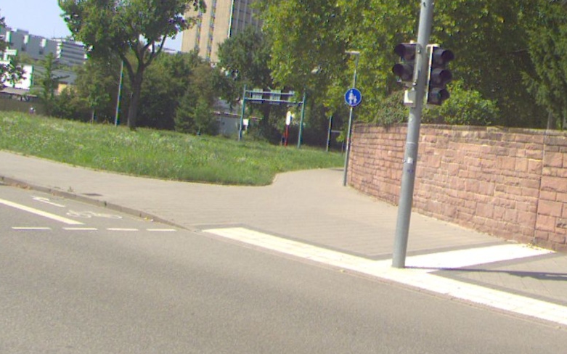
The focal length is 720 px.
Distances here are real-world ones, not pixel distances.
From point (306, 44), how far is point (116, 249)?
999 inches

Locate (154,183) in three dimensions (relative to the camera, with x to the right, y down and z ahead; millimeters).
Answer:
(-3065, 159, 18286)

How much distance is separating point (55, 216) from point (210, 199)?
4.80 m

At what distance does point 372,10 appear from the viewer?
103ft

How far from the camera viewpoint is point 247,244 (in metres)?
11.2

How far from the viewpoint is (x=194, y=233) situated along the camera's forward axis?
11.9 meters

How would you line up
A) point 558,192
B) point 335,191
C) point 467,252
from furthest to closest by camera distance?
point 335,191 > point 558,192 > point 467,252

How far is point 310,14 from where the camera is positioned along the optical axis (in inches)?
1323

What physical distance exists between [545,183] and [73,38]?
3907 centimetres

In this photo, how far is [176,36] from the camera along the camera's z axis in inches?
1942

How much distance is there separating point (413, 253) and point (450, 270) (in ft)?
4.34

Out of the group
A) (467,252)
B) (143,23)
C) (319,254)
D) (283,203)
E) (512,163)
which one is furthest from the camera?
(143,23)

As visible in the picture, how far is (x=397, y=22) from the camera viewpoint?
27517 millimetres

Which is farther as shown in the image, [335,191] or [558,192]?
[335,191]

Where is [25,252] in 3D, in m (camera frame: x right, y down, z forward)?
(-2.78, 0.80, 8.41)

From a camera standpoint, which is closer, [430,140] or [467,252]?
[467,252]

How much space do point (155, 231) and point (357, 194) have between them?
1140 centimetres

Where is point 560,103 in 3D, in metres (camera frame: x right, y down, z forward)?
(5.48, -1.41, 13.54)

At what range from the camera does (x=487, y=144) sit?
51.3ft

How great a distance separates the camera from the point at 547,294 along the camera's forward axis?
927 centimetres

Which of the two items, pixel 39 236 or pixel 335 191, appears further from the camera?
pixel 335 191

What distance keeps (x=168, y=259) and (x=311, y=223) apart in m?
5.39

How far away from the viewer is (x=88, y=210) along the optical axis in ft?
43.6
